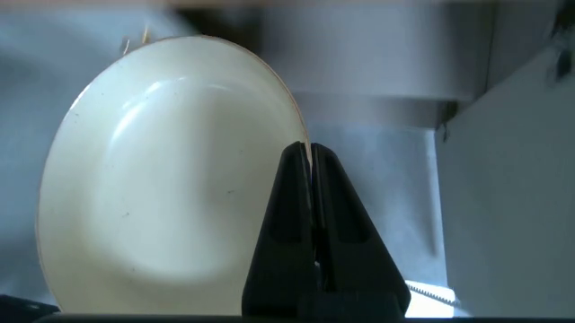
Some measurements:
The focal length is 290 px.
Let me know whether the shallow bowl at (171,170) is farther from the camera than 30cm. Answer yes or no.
No
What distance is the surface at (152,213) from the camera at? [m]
Estimated at 0.159m.
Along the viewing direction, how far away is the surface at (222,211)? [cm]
I'd estimate 15.5cm.
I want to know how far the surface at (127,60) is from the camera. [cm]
15.5cm.
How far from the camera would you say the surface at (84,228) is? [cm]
I'd estimate 15.2cm.
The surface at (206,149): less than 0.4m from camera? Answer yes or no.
Yes
